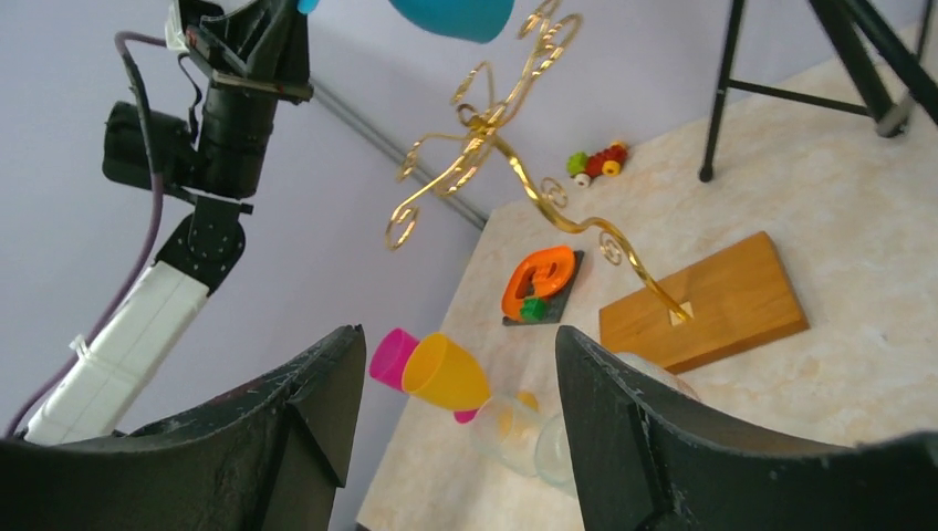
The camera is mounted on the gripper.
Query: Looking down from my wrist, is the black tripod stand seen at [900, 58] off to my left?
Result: No
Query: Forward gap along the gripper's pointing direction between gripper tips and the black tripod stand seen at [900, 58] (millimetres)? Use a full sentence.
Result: The remaining forward travel before the fingers are even with the black tripod stand seen at [900, 58] is 236 mm.
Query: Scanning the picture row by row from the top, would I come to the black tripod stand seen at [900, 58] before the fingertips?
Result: Yes.
